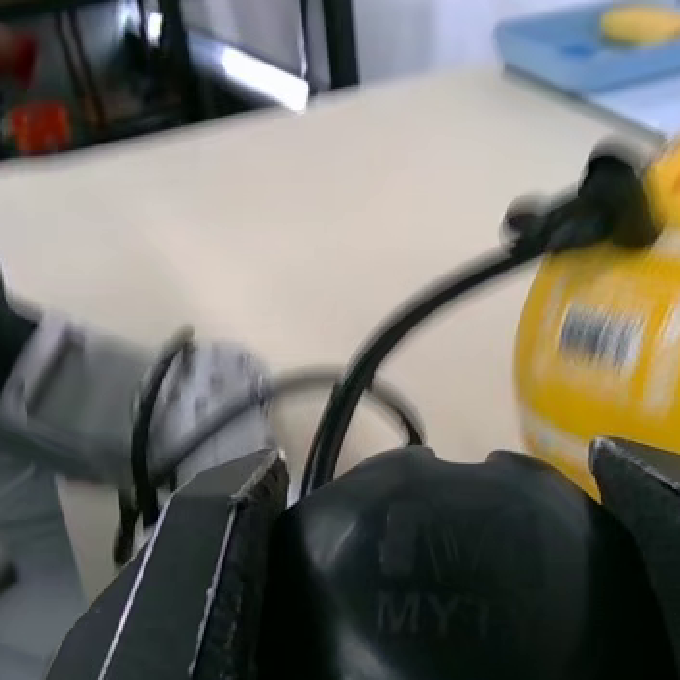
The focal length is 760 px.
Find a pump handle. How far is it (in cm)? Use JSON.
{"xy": [461, 621], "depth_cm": 7.2}
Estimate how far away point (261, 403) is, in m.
0.282
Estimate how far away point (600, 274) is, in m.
0.225
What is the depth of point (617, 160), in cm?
20.6
